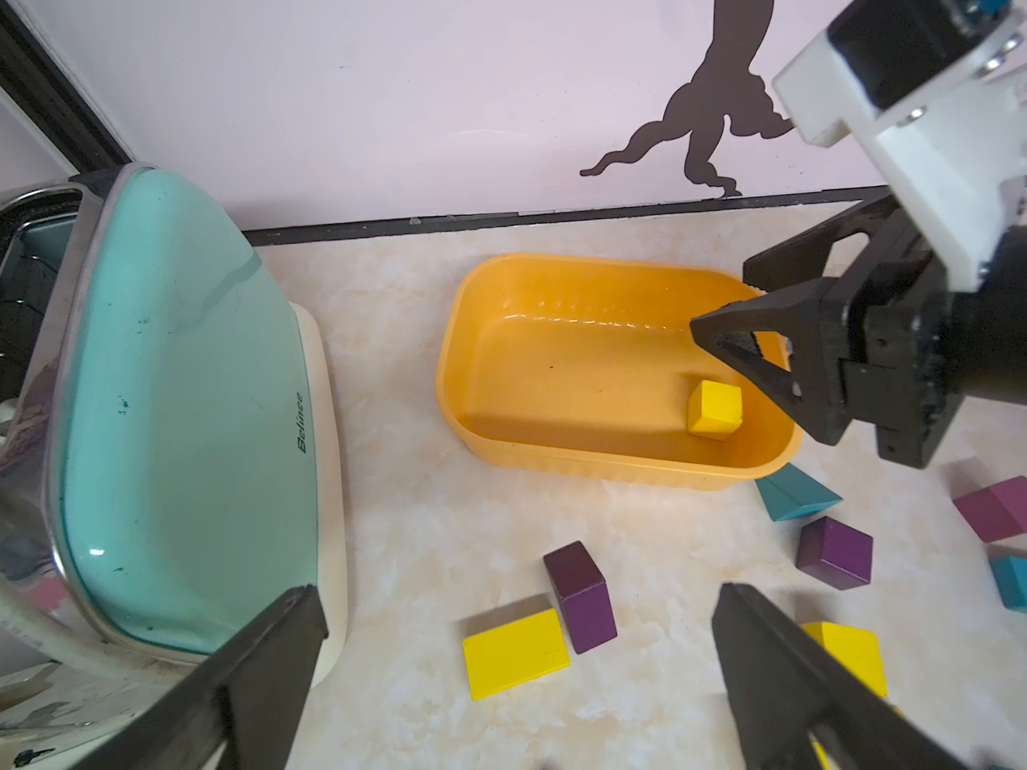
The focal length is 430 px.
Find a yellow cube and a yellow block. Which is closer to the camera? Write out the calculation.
Yellow cube: pixel (716, 410), depth ≈ 31.5 cm
Yellow block: pixel (519, 650), depth ≈ 25.8 cm
Depths: 25.8 < 31.5
Answer: yellow block
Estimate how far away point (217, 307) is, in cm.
22.7
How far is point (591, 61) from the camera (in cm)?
39.9
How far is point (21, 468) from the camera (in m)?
0.14
